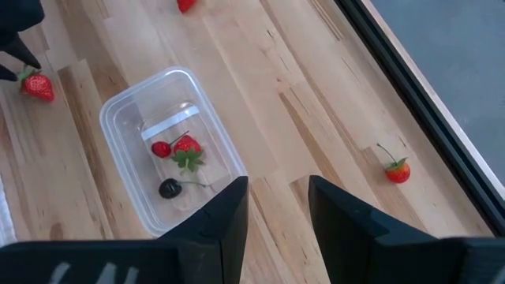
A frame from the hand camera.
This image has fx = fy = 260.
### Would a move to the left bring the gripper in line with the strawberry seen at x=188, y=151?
yep

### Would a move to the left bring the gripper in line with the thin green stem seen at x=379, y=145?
nope

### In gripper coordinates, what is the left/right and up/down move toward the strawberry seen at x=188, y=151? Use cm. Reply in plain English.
Aligning the claw with the strawberry seen at x=188, y=151 in gripper coordinates takes 9.4 cm to the left and 6.1 cm down.

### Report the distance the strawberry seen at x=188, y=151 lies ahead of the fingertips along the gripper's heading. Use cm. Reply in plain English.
Ignoring sideways offset, the strawberry seen at x=188, y=151 is ahead of the fingertips along the gripper's pointing direction by 18.6 cm.

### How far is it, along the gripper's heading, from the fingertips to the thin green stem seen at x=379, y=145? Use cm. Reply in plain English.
Ignoring sideways offset, the thin green stem seen at x=379, y=145 is ahead of the fingertips along the gripper's pointing direction by 20.9 cm.

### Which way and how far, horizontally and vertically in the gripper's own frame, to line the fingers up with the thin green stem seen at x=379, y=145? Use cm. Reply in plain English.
Aligning the claw with the thin green stem seen at x=379, y=145 in the tool frame takes 14.6 cm to the right and 6.2 cm down.

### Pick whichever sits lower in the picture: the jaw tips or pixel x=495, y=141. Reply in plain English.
In the picture, the jaw tips appear lower than pixel x=495, y=141.

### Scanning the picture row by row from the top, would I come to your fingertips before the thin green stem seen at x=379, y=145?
Nope.

